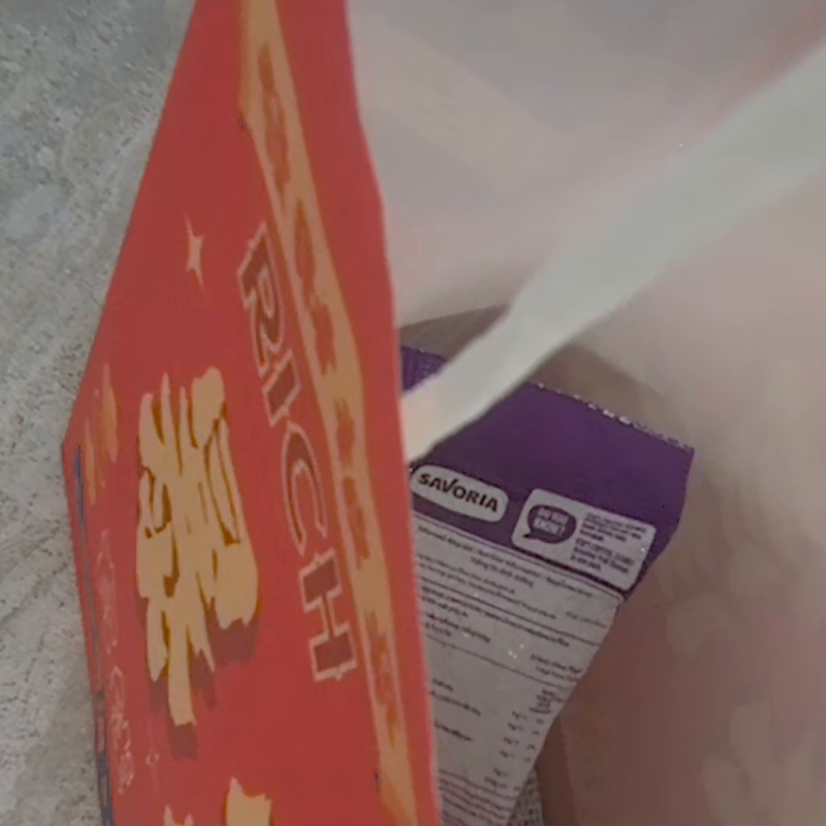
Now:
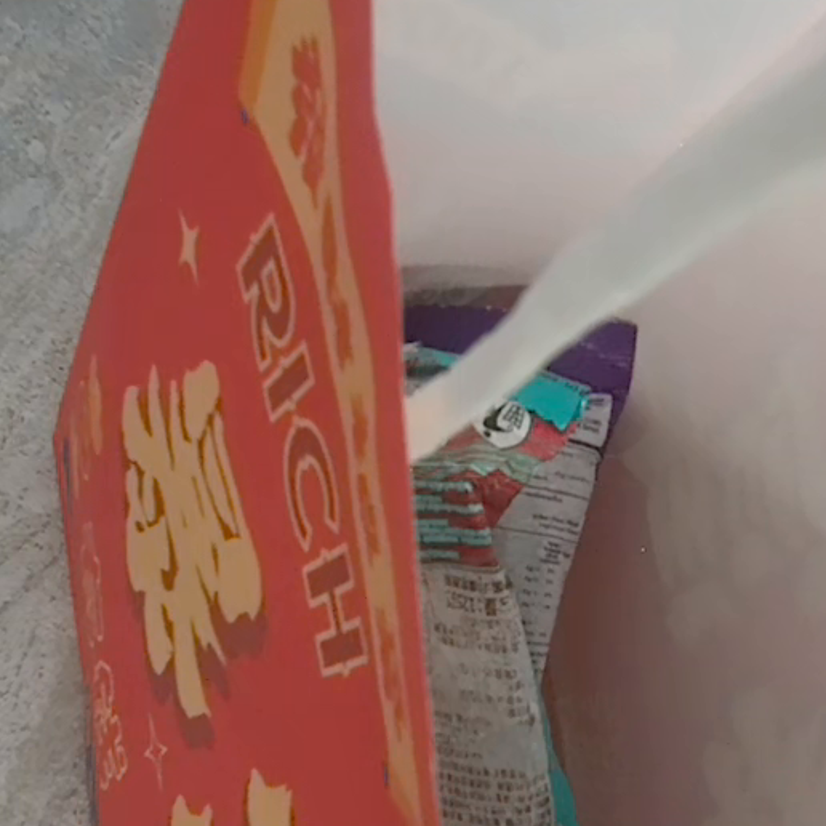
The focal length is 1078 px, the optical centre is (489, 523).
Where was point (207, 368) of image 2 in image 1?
[213, 375]
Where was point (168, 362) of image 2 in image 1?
[178, 369]
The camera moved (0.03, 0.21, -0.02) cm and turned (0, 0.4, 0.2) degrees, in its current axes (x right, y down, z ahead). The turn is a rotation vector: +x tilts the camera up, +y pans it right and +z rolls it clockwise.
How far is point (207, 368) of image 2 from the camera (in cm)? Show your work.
Same point in image 1: (213, 375)
Lens distortion: small, but non-square pixels can throw off triangulation
Depth ~ 12.8 cm
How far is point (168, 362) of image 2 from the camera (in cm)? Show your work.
Same point in image 1: (178, 369)
Lens distortion: small, but non-square pixels can throw off triangulation
Depth ~ 14.5 cm
